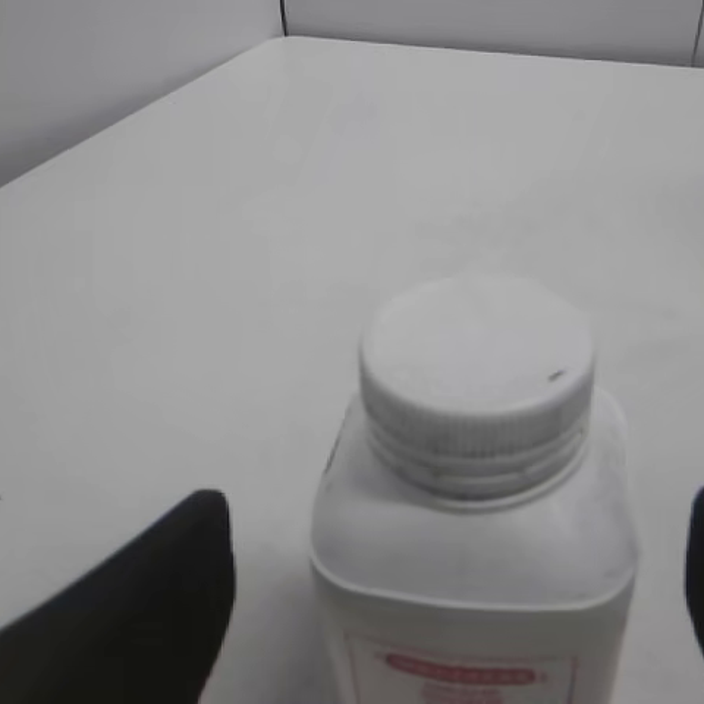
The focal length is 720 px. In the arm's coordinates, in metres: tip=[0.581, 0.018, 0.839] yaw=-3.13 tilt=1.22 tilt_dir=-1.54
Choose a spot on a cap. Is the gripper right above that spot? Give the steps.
Cap: pixel (474, 379)
Spot straight below the gripper: (460, 541)
Error right in the image ~ 0.003 m
Error up in the image ~ 0.012 m
Image right, in the arm's axes = (cos(yaw), sin(yaw)) = (cos(-3.13), sin(-3.13)) = (-1.000, -0.012)
Image up, in the arm's axes = (-sin(yaw), cos(yaw)) = (0.012, -1.000)
Move = error right * image right + error up * image up = 0.003 * (-1.000, -0.012) + 0.012 * (0.012, -1.000) = (-0.003, -0.012) m
Goal = tip + move = (0.581, 0.018) + (-0.003, -0.012) = (0.578, 0.006) m
Distance to move = sqrt((-0.003)**2 + (-0.012)**2) = 0.012 m
Lined up (within 0.02 m)? 0.012 < 0.02, so yes
